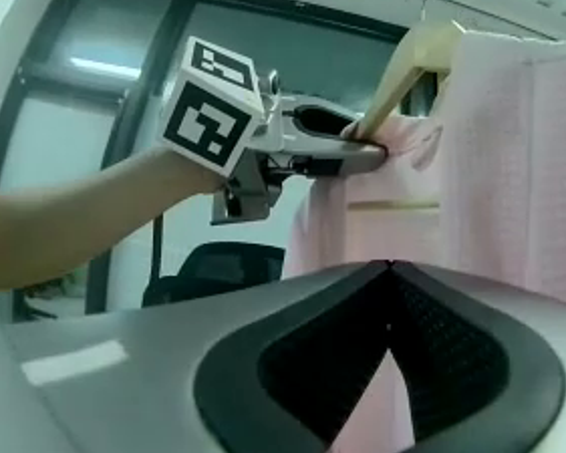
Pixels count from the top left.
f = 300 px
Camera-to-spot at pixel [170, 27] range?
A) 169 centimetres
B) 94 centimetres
A
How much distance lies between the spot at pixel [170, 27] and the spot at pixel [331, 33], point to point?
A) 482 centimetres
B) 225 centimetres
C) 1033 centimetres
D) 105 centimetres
D
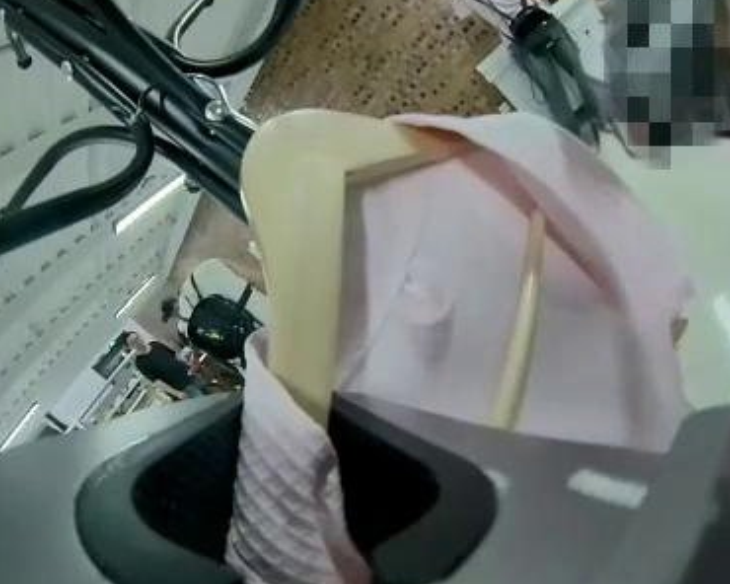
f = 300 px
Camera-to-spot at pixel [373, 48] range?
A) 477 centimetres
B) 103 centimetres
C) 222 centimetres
C
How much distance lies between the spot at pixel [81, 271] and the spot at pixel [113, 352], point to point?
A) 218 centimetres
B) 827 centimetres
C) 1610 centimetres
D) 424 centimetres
A
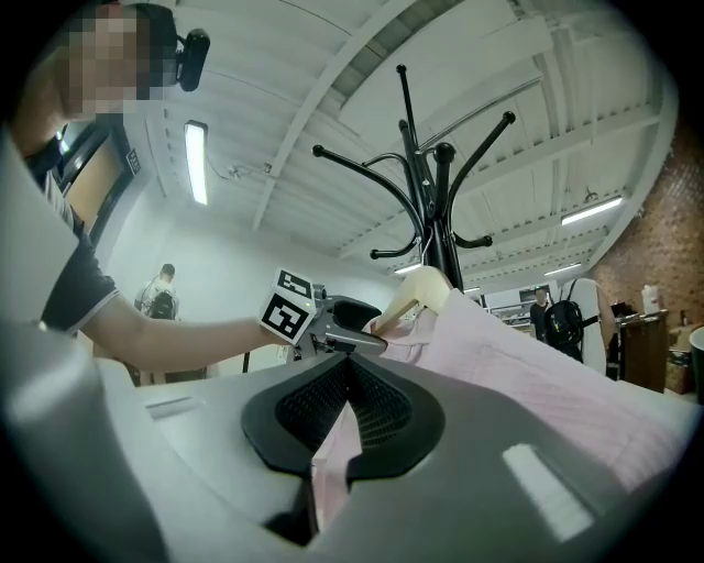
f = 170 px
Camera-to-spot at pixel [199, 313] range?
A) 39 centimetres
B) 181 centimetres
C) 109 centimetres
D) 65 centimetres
B
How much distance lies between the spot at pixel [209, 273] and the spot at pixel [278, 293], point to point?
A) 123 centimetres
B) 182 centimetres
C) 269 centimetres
C
